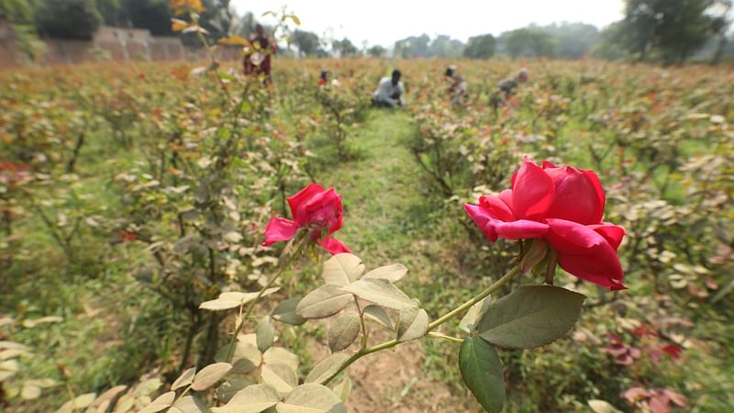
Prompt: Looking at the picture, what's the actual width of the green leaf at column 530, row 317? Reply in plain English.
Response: To fit around the green leaf at column 530, row 317, the fingers should spread 3.2 cm.

